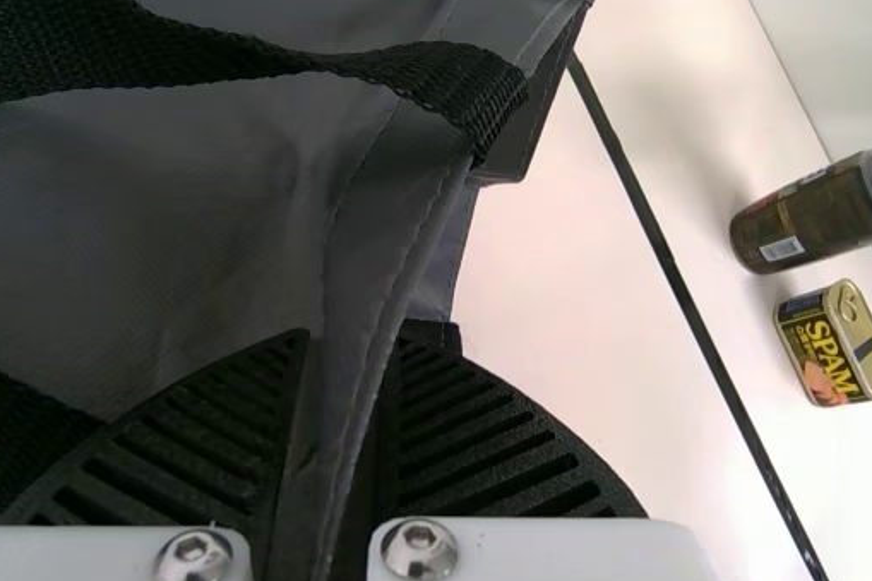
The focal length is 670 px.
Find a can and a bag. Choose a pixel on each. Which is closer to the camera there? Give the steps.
Can: pixel (835, 345), depth ≈ 53.4 cm
Bag: pixel (112, 191), depth ≈ 21.4 cm
Depths: 21.4 < 53.4
Closer to the camera: bag
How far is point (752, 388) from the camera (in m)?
0.538
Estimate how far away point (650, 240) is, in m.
0.531
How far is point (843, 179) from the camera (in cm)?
49.6
